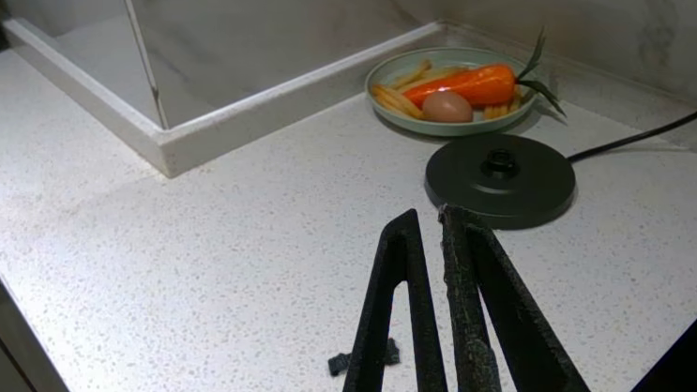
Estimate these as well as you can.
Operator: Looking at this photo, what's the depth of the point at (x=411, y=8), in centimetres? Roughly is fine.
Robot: It's roughly 77 cm from the lens.
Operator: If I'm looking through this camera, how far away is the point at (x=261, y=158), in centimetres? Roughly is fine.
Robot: Around 64 cm.
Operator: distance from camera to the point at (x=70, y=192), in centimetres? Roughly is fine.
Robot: The depth is 62 cm.
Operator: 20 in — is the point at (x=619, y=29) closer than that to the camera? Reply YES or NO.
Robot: NO
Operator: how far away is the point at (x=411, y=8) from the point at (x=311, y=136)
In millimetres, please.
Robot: approx 228 mm
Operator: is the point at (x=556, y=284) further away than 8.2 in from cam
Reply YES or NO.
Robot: YES
